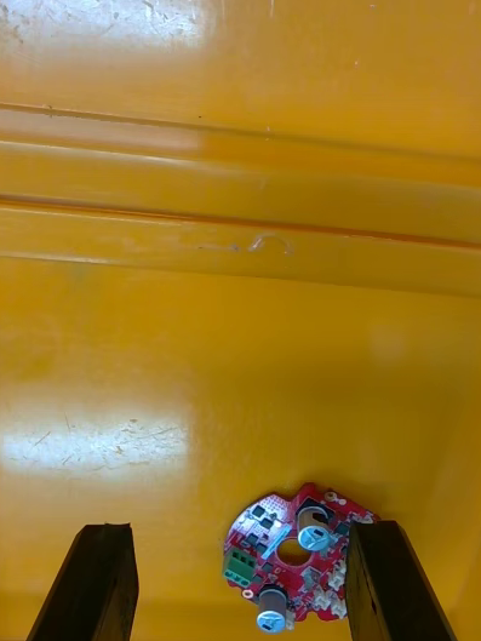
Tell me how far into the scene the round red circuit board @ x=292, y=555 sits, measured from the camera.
The round red circuit board @ x=292, y=555 lies at roughly 0.264 m from the camera.

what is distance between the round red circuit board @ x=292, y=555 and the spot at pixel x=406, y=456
The actual distance between the round red circuit board @ x=292, y=555 and the spot at pixel x=406, y=456 is close to 0.085 m.

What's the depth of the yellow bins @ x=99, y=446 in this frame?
Along the camera's viewing axis, the yellow bins @ x=99, y=446 is 0.237 m out.

